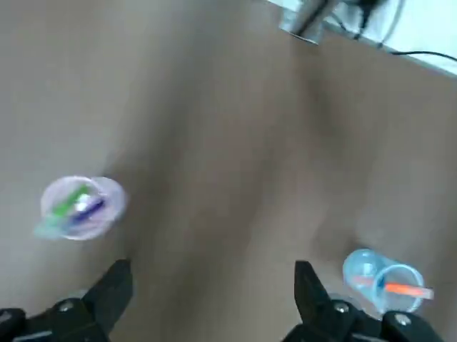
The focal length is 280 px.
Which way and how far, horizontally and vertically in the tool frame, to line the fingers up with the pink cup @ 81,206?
Left 224 millimetres / down 32 millimetres
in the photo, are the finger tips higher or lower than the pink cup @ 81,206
Lower
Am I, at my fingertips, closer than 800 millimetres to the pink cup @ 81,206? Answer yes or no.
Yes
